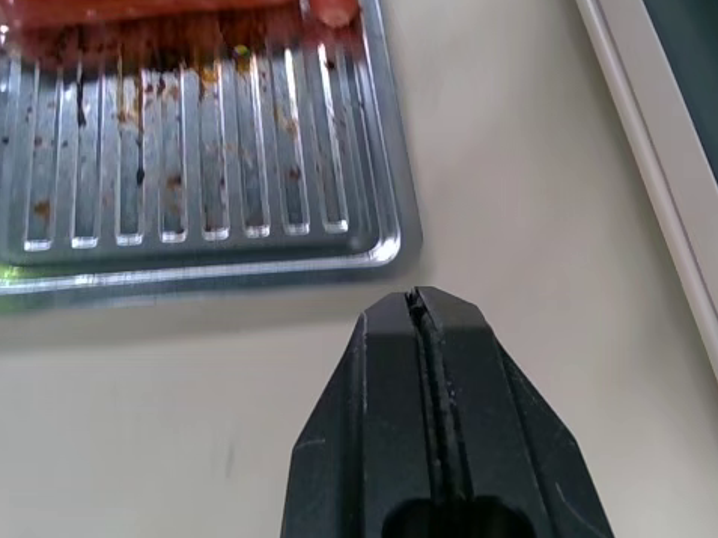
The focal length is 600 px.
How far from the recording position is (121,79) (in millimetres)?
211

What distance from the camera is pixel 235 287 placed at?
18.7 cm

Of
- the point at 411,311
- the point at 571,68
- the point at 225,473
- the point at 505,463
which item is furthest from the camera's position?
the point at 571,68

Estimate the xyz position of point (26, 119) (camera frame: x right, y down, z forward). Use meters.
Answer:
(-0.111, -0.050, 0.201)

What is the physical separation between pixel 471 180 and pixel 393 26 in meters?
0.075

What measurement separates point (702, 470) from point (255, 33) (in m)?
0.216

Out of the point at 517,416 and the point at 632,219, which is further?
the point at 632,219

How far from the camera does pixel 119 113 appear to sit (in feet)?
0.675

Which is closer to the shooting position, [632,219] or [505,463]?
[505,463]

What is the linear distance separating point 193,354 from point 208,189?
0.054 metres

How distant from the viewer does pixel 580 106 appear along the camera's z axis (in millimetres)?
238

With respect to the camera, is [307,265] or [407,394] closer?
[407,394]

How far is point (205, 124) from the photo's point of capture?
0.207 meters

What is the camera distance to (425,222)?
214 mm

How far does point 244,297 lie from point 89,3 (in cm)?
11.4

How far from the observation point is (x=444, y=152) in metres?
0.225

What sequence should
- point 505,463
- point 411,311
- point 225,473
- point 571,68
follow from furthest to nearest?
point 571,68, point 225,473, point 411,311, point 505,463

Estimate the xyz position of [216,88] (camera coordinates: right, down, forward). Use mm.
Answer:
(-51, -64, 213)

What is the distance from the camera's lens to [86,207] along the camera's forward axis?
0.629ft

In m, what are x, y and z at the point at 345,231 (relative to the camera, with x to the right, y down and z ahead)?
(-0.004, -0.012, 0.196)

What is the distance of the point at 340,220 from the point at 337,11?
8.6 centimetres

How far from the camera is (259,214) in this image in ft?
0.643

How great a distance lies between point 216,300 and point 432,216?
0.267ft
